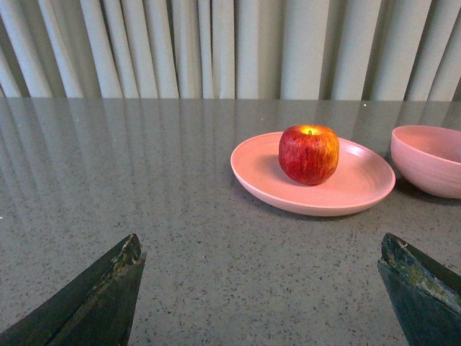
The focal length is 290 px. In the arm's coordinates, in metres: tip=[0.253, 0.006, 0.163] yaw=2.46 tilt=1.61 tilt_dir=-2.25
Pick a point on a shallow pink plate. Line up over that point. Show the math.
Shallow pink plate: pixel (360, 184)
Going straight down, the gripper lands: below the picture
Error right in the picture ≈ 0.150 m
Error up in the picture ≈ 0.222 m
Picture right, in the arm's axes = (cos(yaw), sin(yaw)) = (cos(2.46), sin(2.46)) = (-0.777, 0.630)
Picture up, in the arm's axes = (-sin(yaw), cos(yaw)) = (-0.630, -0.777)
Move = error right × picture right + error up × picture up = 0.150 × (-0.777, 0.630) + 0.222 × (-0.630, -0.777) = (-0.256, -0.078) m
Target = tip + move = (0.253, 0.006) + (-0.256, -0.078) = (-0.003, -0.072) m
Distance to move = √((-0.256)² + (-0.078)²) = 0.268 m
Lined up already (within 0.02 m)? 0.268 ≥ 0.02, so no
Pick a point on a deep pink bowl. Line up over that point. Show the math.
Deep pink bowl: pixel (428, 159)
Going straight down, the gripper lands: below the picture
Error right in the picture ≈ 0.198 m
Error up in the picture ≈ 0.190 m
Picture right, in the arm's axes = (cos(yaw), sin(yaw)) = (cos(2.46), sin(2.46)) = (-0.777, 0.630)
Picture up, in the arm's axes = (-sin(yaw), cos(yaw)) = (-0.630, -0.777)
Move = error right × picture right + error up × picture up = 0.198 × (-0.777, 0.630) + 0.190 × (-0.630, -0.777) = (-0.274, -0.023) m
Target = tip + move = (0.253, 0.006) + (-0.274, -0.023) = (-0.021, -0.017) m
Distance to move = √((-0.274)² + (-0.023)²) = 0.275 m
Lined up already (within 0.02 m)? 0.275 ≥ 0.02, so no
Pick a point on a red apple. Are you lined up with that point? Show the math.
Red apple: pixel (309, 154)
Going straight down, the gripper lands: below the picture
Error right in the picture ≈ 0.079 m
Error up in the picture ≈ 0.209 m
Picture right, in the arm's axes = (cos(yaw), sin(yaw)) = (cos(2.46), sin(2.46)) = (-0.777, 0.630)
Picture up, in the arm's axes = (-sin(yaw), cos(yaw)) = (-0.630, -0.777)
Move = error right × picture right + error up × picture up = 0.079 × (-0.777, 0.630) + 0.209 × (-0.630, -0.777) = (-0.193, -0.113) m
Target = tip + move = (0.253, 0.006) + (-0.193, -0.113) = (0.060, -0.107) m
Distance to move = √((-0.193)² + (-0.113)²) = 0.224 m
Lined up (within 0.02 m)? 0.224 ≥ 0.02, so no
